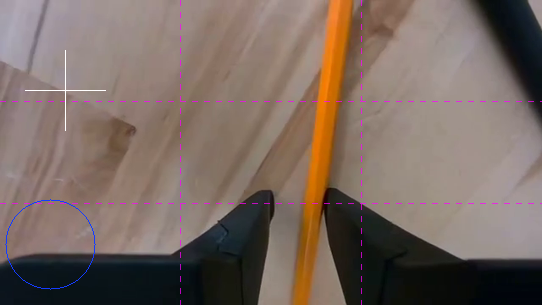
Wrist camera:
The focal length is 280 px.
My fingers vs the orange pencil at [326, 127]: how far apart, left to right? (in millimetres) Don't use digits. Right by six millimetres
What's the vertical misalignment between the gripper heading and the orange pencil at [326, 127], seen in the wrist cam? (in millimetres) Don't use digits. Up by thirty-five millimetres
